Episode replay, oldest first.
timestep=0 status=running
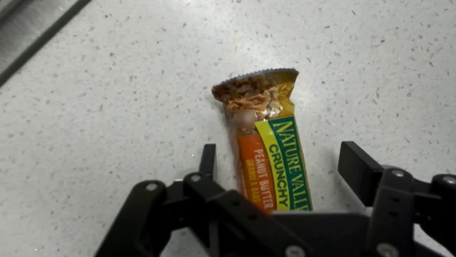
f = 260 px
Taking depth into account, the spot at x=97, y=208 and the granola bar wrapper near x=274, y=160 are 11.8 centimeters apart.
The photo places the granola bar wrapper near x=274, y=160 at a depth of 15.4 centimeters.
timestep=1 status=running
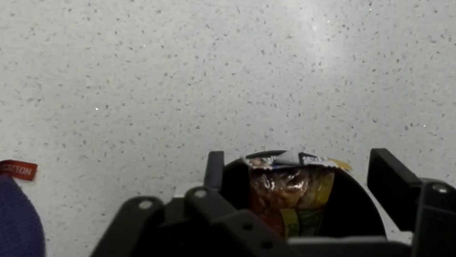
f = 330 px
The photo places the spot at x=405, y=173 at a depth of 13.3 centimeters.
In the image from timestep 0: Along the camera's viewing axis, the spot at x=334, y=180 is 17.6 centimeters out.
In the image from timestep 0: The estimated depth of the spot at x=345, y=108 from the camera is 17.9 centimeters.
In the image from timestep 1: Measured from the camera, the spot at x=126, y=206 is 11.2 centimeters away.
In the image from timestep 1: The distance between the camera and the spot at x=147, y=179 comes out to 24.8 centimeters.
